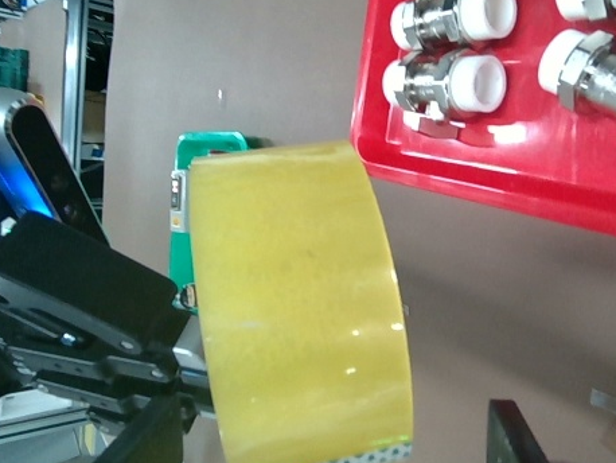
how far ahead along the gripper direction is the roll located at column 300, row 327 The roll located at column 300, row 327 is 0.3 in ahead.
Quick one: in the hand's frame, is the roll located at column 300, row 327 up or down from the tool line, and how far? Offset is 1.0 in up.
To grab the roll located at column 300, row 327, do I steer left or right? Should be left.
